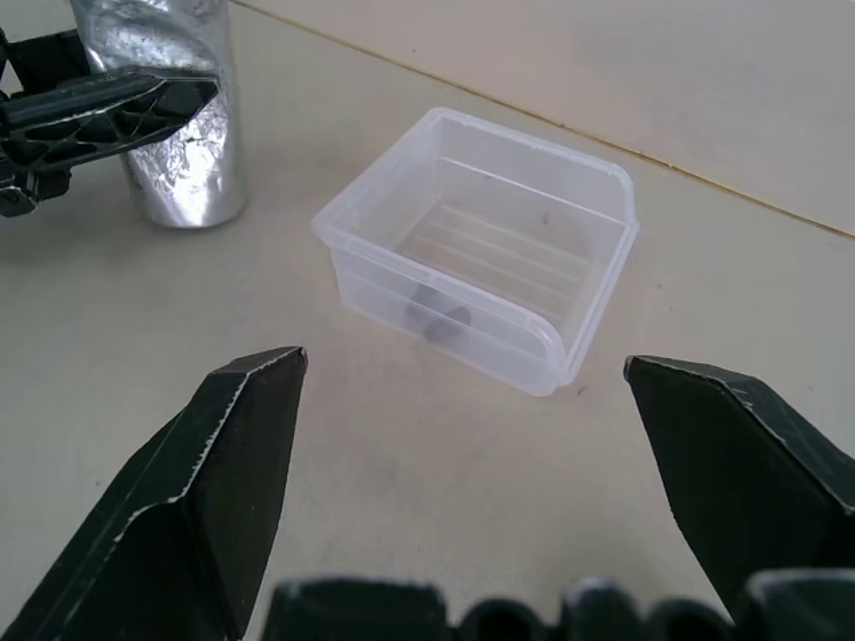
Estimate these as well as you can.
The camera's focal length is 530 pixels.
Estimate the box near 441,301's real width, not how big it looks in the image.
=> 11.7 centimetres
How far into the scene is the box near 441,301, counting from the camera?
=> 19.9 centimetres
